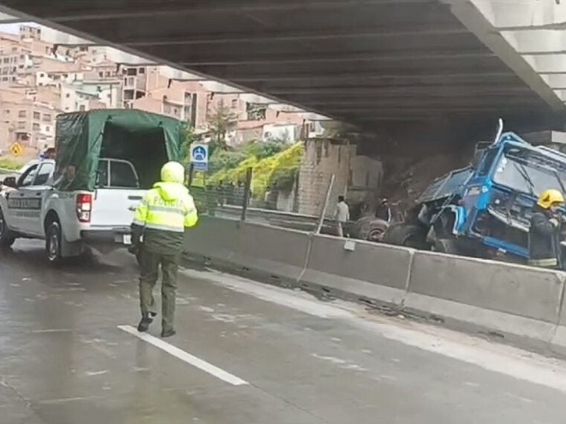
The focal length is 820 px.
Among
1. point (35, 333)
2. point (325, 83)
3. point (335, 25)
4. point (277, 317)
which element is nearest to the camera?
point (35, 333)

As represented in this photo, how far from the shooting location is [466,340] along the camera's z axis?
31.1ft

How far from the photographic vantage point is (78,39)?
70.5ft

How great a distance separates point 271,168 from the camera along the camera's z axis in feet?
154

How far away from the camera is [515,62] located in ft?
62.6

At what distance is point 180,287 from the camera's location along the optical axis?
42.1ft

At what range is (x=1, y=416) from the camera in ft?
18.8

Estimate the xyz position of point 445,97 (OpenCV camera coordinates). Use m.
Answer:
(5.41, -3.80, 27.34)

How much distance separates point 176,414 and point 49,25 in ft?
48.2

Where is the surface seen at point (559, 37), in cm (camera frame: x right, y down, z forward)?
(629, -397, 1864)

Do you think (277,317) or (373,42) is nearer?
(277,317)

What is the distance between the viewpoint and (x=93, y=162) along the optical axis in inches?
566

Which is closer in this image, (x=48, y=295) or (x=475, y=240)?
(x=48, y=295)

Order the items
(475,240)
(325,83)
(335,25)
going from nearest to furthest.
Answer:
(475,240)
(335,25)
(325,83)

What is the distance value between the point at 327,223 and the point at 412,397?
52.8ft

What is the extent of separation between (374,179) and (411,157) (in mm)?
2262

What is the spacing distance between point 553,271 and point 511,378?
6.07 feet

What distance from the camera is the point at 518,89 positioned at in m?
23.8

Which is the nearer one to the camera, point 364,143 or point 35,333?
point 35,333

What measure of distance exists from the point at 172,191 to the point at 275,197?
3104 cm

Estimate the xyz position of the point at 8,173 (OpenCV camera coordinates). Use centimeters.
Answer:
(-1163, -161, 3500)

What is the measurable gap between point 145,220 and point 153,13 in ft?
29.6

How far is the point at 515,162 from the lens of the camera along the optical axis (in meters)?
14.7
